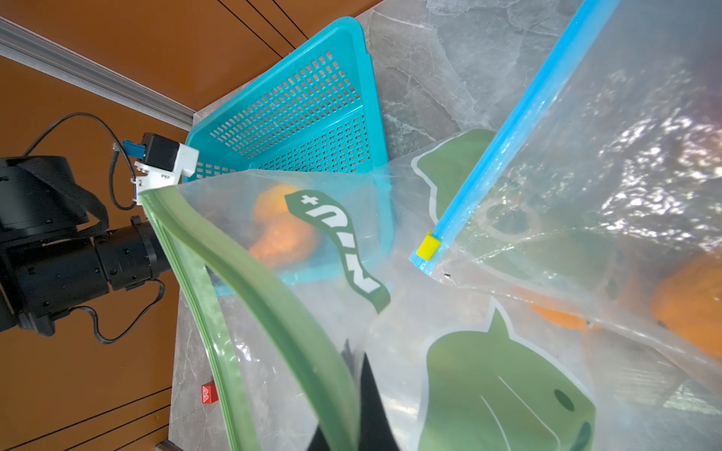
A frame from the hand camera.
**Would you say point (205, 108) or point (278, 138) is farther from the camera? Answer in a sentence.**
Of point (205, 108) and point (278, 138), the more remote from the camera is point (205, 108).

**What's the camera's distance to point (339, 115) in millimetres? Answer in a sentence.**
The camera sees point (339, 115) at a depth of 394 millimeters.

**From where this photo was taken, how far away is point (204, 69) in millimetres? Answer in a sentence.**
Point (204, 69) lies at roughly 534 millimeters from the camera.

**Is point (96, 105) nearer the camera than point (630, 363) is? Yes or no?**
no

